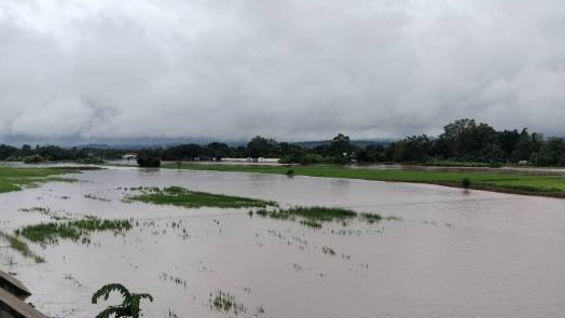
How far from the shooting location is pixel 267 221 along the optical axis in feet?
102

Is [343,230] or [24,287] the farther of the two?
[343,230]

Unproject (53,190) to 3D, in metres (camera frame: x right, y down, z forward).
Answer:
(-22.54, 3.13, 56.45)

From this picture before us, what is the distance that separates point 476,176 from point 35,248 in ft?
210

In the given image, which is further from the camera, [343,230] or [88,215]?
[88,215]

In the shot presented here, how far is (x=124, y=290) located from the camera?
7.59 metres

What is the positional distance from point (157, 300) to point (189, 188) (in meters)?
45.5

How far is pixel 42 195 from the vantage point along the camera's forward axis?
49240 millimetres

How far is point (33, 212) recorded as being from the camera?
34.8 meters

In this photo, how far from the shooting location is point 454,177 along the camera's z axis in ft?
239

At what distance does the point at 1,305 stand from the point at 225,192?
43.3m

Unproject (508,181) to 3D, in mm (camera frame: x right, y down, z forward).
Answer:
(26733, 2686, 62697)

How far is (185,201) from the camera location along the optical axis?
141 feet

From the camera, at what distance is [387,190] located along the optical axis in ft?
185

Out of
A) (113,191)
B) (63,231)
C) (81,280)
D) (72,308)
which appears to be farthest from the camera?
(113,191)

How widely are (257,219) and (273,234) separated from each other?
19.6 feet

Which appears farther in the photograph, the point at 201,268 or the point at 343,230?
the point at 343,230

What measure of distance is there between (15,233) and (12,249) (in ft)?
15.0

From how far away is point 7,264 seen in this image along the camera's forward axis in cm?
1902

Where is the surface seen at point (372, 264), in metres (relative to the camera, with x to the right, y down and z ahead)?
(3.18, 3.73, 19.03)

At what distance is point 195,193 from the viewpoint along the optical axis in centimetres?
5070

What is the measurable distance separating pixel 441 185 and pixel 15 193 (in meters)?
44.0

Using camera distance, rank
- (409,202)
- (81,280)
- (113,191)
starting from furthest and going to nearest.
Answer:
1. (113,191)
2. (409,202)
3. (81,280)
